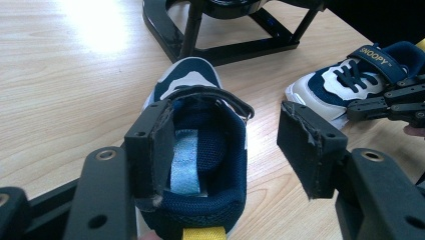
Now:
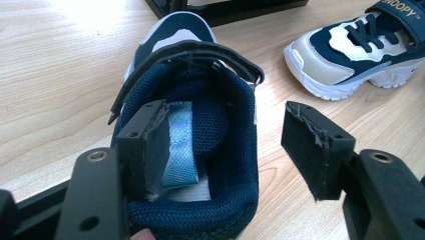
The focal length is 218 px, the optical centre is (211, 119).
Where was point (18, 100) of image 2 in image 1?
[55, 124]
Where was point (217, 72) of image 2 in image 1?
[218, 108]
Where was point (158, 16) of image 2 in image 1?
[170, 57]
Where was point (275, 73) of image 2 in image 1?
[268, 107]
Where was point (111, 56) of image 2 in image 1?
[130, 89]
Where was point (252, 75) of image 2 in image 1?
[244, 112]
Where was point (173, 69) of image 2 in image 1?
[185, 104]
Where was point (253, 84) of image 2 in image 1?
[245, 119]
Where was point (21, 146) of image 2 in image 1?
[55, 162]
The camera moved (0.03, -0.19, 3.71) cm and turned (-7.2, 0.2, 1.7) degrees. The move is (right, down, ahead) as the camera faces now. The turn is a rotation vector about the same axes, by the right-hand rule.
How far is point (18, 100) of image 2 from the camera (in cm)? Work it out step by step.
Match in image 1: (55, 124)
Lens distortion: small
With the camera's turn undone = (55, 124) rotated by (7.2, -0.2, -1.7) degrees = (53, 101)
Shift in x = 53 - 18 = 35 px
Pixels from centre = 53 - 211 = -158 px
Depth = (focal length · move right - pixels from centre · move ahead) / shift = (218 · 0.03 - (-158) · 3.71) / 35 = (6.54 - (-586.18)) / 35 = 592.72 / 35 = 16.9 cm
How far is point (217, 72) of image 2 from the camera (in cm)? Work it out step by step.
Match in image 1: (218, 108)
Lens distortion: small
With the camera's turn undone = (218, 108) rotated by (7.2, -0.2, -1.7) degrees = (217, 80)
Shift in y = 80 - 72 = 8 px, too small to triangulate
Depth by eye ≈ 13.1 cm
